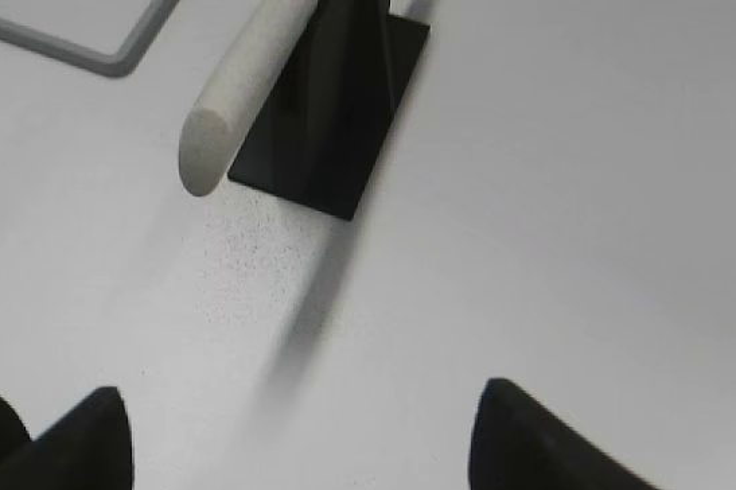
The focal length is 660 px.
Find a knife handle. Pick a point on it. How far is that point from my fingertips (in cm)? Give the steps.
Where the fingertips would meet: at (307, 436), depth: about 12.1 cm
Knife handle: at (237, 92), depth: about 22.8 cm
Ahead = object depth - fingertip depth = 22.8 - 12.1 = 10.7 cm
Right of the fingertips: about -2.5 cm
Down from the fingertips: about -9.6 cm
Distance = sqrt(ahead^2 + right^2 + down^2) = sqrt(10.7^2 + (-2.5)^2 + (-9.6)^2) = 14.6 cm
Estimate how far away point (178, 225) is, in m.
0.380
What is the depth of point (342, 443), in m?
0.334
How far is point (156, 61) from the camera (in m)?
0.428
